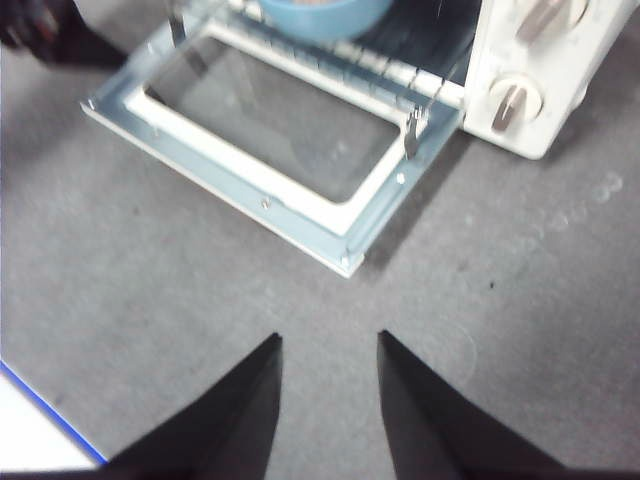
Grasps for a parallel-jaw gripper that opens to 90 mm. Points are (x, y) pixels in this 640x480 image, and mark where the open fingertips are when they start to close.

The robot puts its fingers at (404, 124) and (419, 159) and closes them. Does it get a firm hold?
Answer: Yes

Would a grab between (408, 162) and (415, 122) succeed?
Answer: No

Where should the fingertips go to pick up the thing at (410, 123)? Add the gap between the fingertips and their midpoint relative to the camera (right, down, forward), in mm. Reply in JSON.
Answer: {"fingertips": [[389, 122], [429, 162]], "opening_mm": 48, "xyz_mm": [61, -73, 340]}

